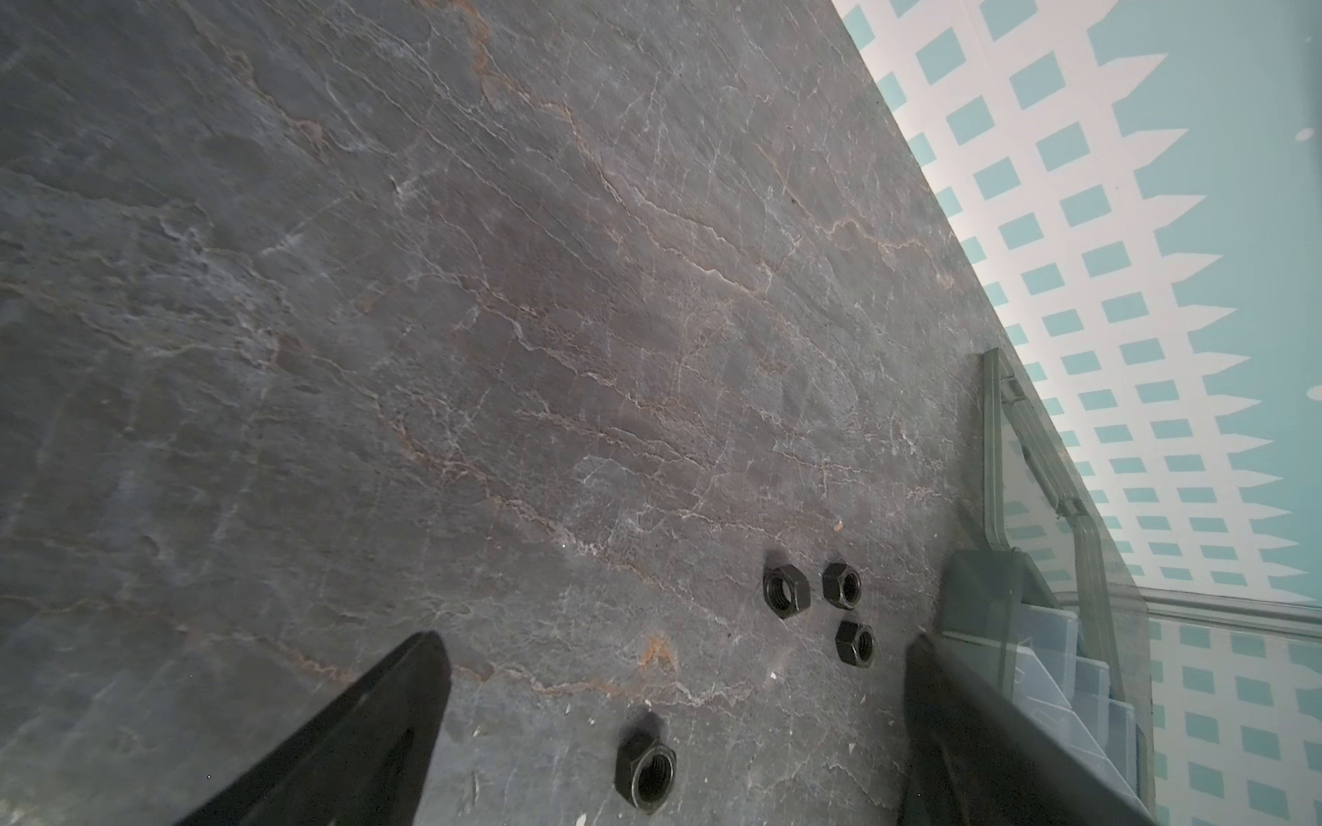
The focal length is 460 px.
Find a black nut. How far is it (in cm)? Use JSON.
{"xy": [644, 761], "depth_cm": 17.2}
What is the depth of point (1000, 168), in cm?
43.4
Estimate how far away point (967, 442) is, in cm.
40.1
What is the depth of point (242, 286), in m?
0.133
